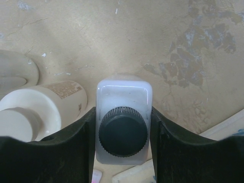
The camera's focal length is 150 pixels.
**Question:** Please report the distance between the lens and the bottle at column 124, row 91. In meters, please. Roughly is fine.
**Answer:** 0.12 metres

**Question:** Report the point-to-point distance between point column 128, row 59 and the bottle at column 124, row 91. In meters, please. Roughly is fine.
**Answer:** 0.16 metres

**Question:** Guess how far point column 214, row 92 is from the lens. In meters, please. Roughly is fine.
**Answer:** 0.29 metres

